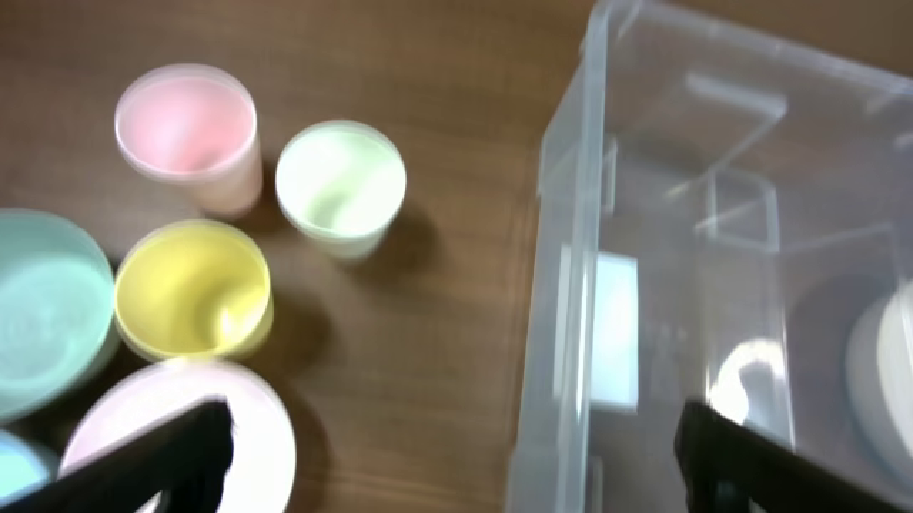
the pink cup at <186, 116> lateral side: left
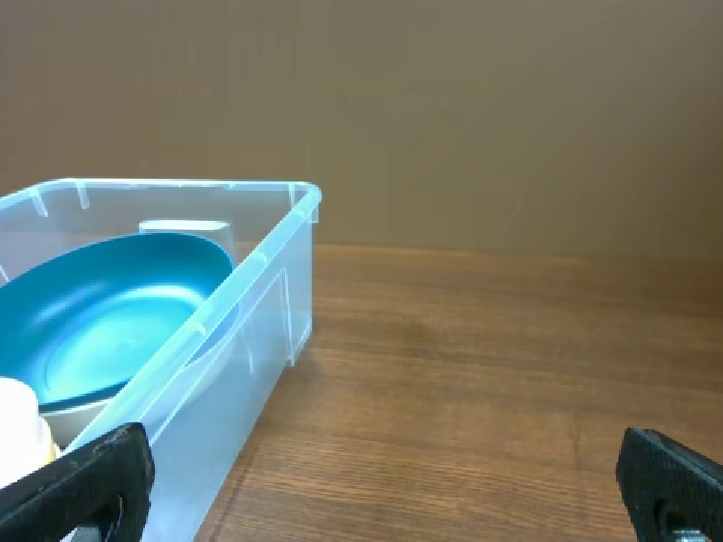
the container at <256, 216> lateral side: left
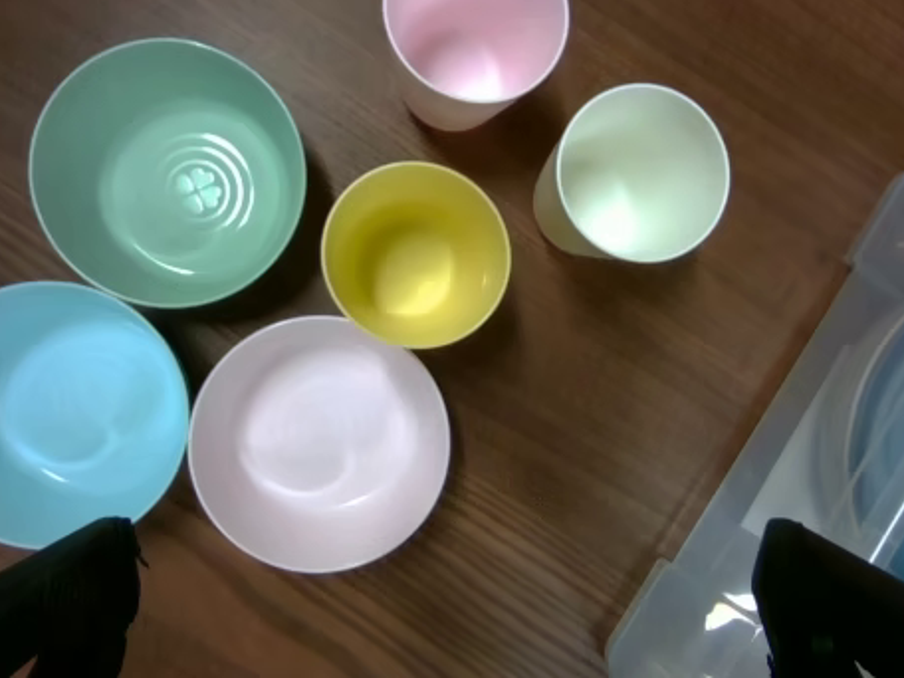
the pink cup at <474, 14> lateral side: right
